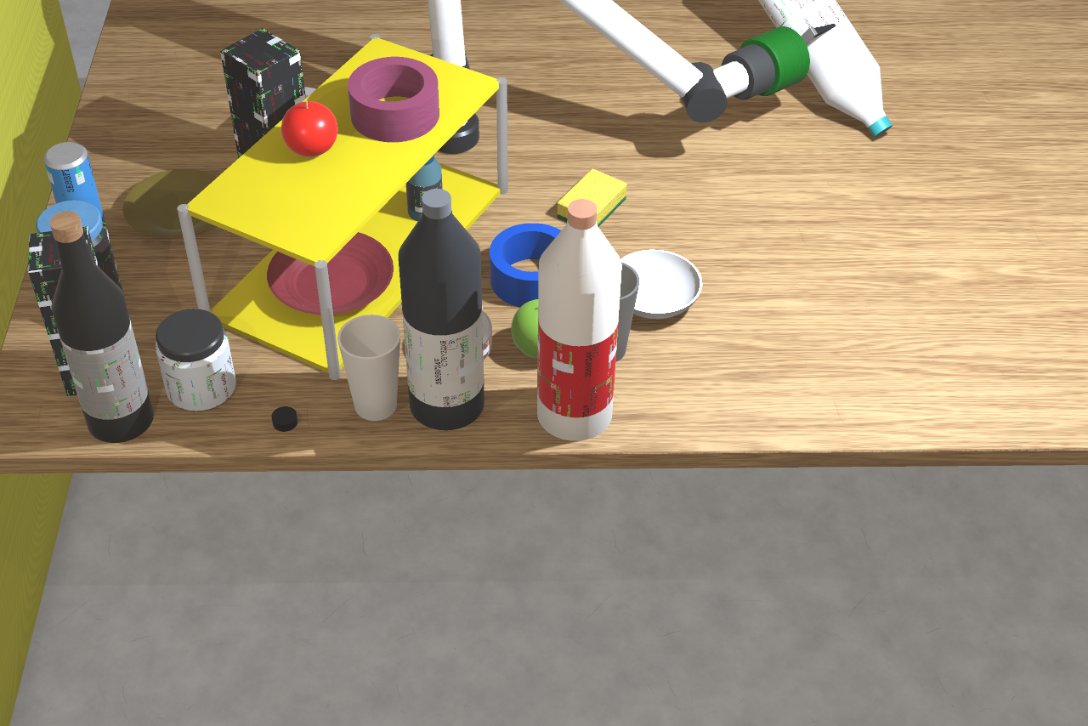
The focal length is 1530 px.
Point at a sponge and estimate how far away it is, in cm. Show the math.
Position in the image: (596, 191)
Opposite edges: (576, 184), (608, 216)
Size in the image = sqrt((608 - 576)^2 + (216 - 184)^2) = 45 px
True size: about 6.3 cm
Depth = focal length * true size / size in the image = 1530 * 6.3 / 45 = 214.2 cm
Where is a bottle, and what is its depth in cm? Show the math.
Position in the image: (442, 317)
Opposite edges: (402, 310), (481, 308)
Size in the image = sqrt((481 - 402)^2 + (310 - 308)^2) = 79 px
True size: about 8.5 cm
Depth = focal length * true size / size in the image = 1530 * 8.5 / 79 = 164.6 cm
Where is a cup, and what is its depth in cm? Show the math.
Position in the image: (371, 364)
Opposite edges: (368, 314), (368, 420)
Size in the image = 420 - 314 = 106 px
True size: about 12.4 cm
Depth = focal length * true size / size in the image = 1530 * 12.4 / 106 = 179.0 cm
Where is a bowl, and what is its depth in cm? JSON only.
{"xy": [664, 283], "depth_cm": 193.9}
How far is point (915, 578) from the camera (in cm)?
238.1
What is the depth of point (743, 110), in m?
2.199
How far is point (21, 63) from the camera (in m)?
2.258
